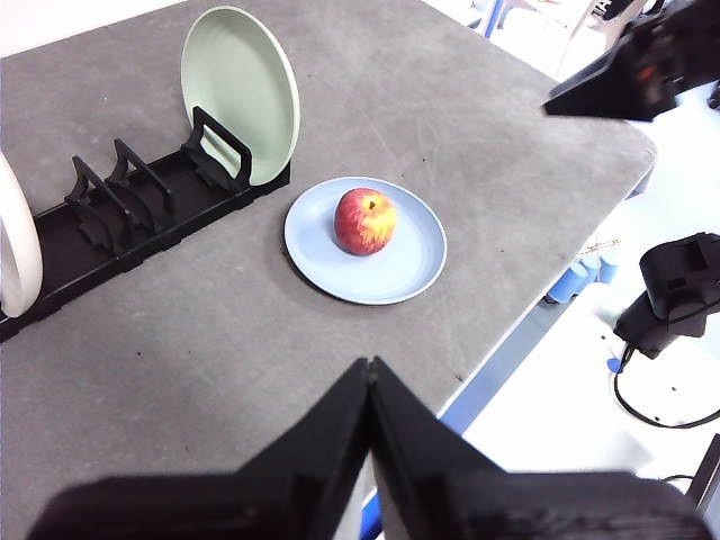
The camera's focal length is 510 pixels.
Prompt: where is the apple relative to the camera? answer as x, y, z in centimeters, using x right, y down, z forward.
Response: (-0.3, -6.2, 58.3)

